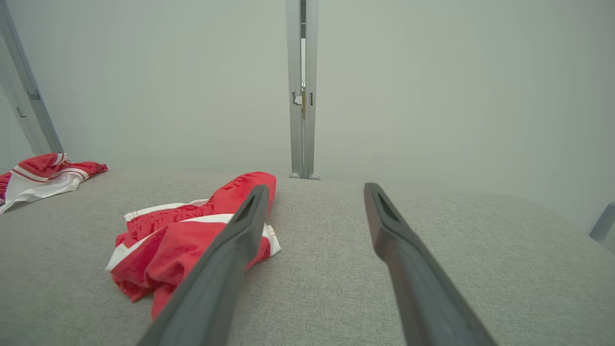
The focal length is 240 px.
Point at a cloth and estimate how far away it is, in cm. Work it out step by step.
Position in the image: (45, 176)
Endpoints: (42, 155), (55, 195)
Size in the image = √((55 - 42)² + (195 - 155)²) = 42 px
Physical size ≈ 7.5 cm
Depth = focal length · physical size / size in the image = 240 · 7.5 / 42 = 42.9 cm
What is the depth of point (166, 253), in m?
0.20
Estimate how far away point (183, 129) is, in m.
0.80
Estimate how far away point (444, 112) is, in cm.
65.2
